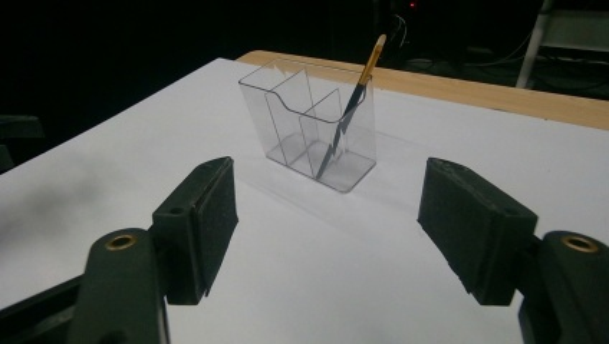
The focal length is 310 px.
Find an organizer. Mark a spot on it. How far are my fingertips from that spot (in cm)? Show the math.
Where the fingertips would meet: at (328, 190), depth ≈ 11.2 cm
Organizer: at (296, 93), depth ≈ 33.1 cm
Ahead = object depth - fingertip depth = 33.1 - 11.2 = 21.9 cm
Right of the fingertips ≈ -1.7 cm
Down from the fingertips ≈ -8.9 cm
Straight-line distance = sqrt(ahead^2 + right^2 + down^2) = sqrt(21.9^2 + (-1.7)^2 + (-8.9)^2) = 23.7 cm
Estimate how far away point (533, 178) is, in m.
0.284
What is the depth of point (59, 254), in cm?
33.0
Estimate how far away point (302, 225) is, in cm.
29.7
